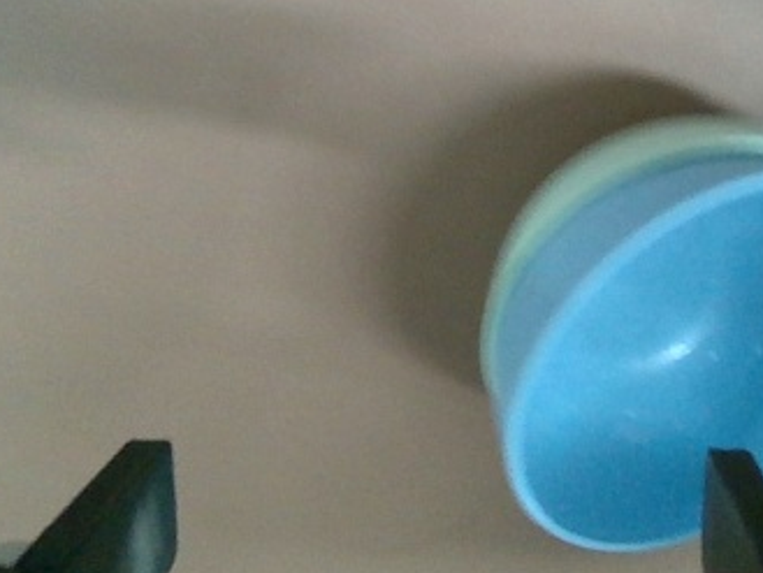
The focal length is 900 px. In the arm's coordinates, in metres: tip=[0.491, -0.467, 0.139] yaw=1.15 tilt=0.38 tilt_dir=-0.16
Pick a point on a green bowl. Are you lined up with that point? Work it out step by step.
Green bowl: at (669, 140)
Where the gripper would land: (417, 152)
Error right in the picture ≈ 0.071 m
Error up in the picture ≈ 0.018 m
Picture right, in the arm's axes = (cos(yaw), sin(yaw)) = (cos(1.15), sin(1.15)) = (0.408, 0.913)
Picture up, in the arm's axes = (-sin(yaw), cos(yaw)) = (-0.913, 0.408)
Move = error right × picture right + error up × picture up = 0.071 × (0.408, 0.913) + 0.018 × (-0.913, 0.408) = (0.013, 0.072) m
Goal = tip + move = (0.491, -0.467) + (0.013, 0.072) = (0.504, -0.395) m
Length of the move = √(0.013² + 0.072²) = 0.073 m
Lined up (within 0.02 m)? 0.073 ≥ 0.02, so no
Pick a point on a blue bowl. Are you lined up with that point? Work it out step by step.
Blue bowl: at (710, 370)
Where the gripper would land: (417, 152)
Error right in the picture ≈ 0.098 m
Error up in the picture ≈ -0.081 m
Picture right, in the arm's axes = (cos(yaw), sin(yaw)) = (cos(1.15), sin(1.15)) = (0.408, 0.913)
Picture up, in the arm's axes = (-sin(yaw), cos(yaw)) = (-0.913, 0.408)
Move = error right × picture right + error up × picture up = 0.098 × (0.408, 0.913) + (-0.081) × (-0.913, 0.408) = (0.114, 0.056) m
Goal = tip + move = (0.491, -0.467) + (0.114, 0.056) = (0.605, -0.411) m
Length of the move = √(0.114² + 0.056²) = 0.127 m
Lined up (within 0.02 m)? 0.127 ≥ 0.02, so no
